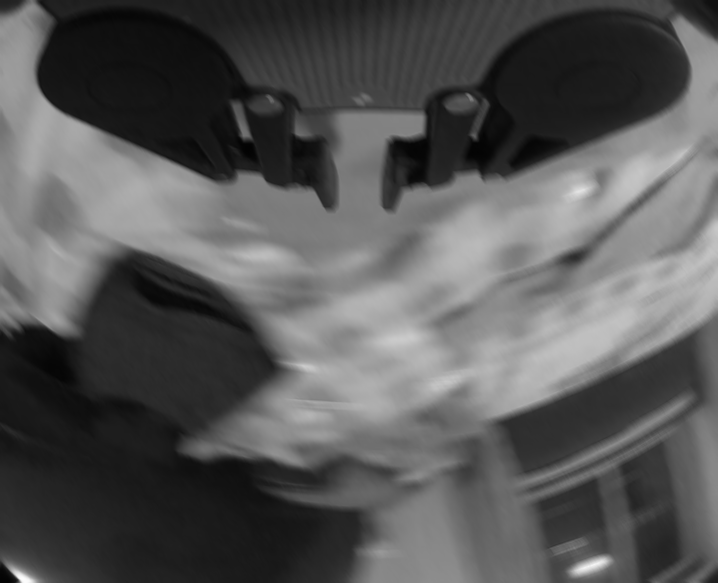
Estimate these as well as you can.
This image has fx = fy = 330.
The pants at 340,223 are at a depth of 24.7 centimeters.
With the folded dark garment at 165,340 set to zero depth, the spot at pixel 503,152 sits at -21.1 centimeters.
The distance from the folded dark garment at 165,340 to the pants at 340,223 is 20.8 centimeters.
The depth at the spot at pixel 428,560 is 159.0 centimeters.
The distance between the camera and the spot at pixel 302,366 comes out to 41.4 centimeters.
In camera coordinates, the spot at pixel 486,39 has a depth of 3.8 centimeters.
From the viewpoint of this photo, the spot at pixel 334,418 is 51.2 centimeters away.
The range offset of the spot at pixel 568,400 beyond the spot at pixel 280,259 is 143.2 centimeters.
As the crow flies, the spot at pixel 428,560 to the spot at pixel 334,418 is 200.4 centimeters.
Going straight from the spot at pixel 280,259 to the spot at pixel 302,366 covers 18.9 centimeters.
